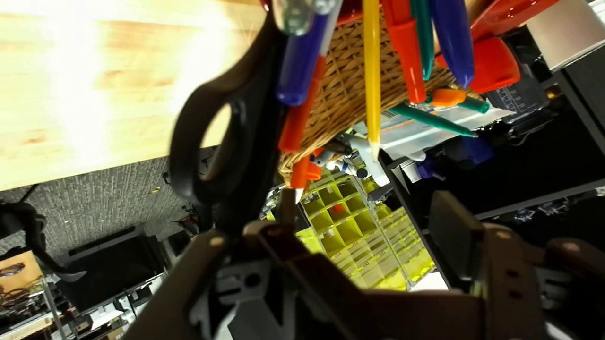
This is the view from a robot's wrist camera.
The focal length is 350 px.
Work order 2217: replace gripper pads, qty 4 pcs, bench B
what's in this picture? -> A tilted wrist-camera view of pens, a pencil and a black scissor handle around a woven basket by a wooden tabletop, with a cluttered room behind and gripper parts in front.
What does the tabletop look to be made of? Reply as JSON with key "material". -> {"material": "wood"}
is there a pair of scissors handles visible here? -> Yes, a black one.
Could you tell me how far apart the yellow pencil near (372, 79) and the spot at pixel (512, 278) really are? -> 9.6 cm
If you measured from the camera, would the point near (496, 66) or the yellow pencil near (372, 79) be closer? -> The yellow pencil is closer.
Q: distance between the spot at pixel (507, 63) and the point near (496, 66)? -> I'd say 2.1 cm.
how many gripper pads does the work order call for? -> The work order calls for 4 pcs.
